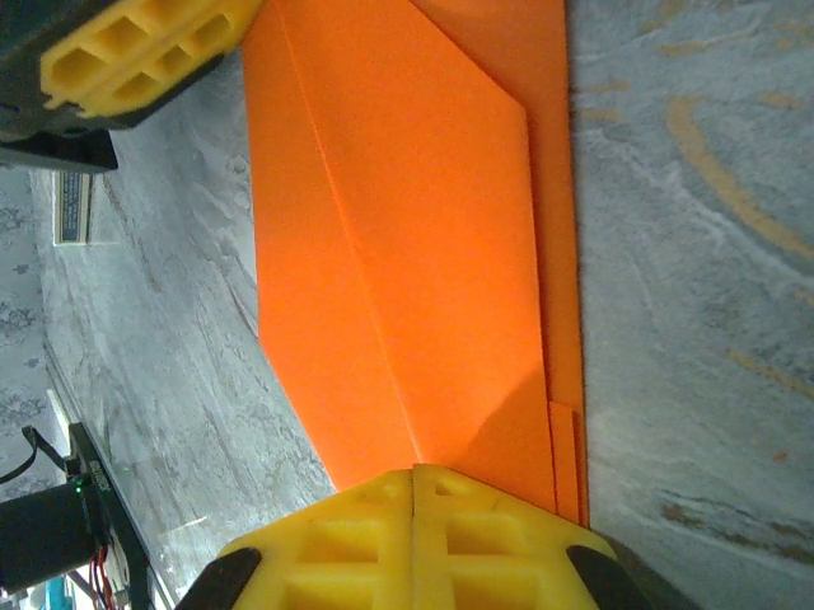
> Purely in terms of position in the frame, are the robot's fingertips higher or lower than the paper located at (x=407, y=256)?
lower
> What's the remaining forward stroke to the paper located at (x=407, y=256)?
1.5 centimeters
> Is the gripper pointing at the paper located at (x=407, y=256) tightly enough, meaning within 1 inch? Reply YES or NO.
NO
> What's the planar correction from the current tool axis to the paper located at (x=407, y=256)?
left by 0.1 centimeters, up by 4.2 centimeters
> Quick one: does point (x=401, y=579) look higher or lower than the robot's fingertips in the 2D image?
lower
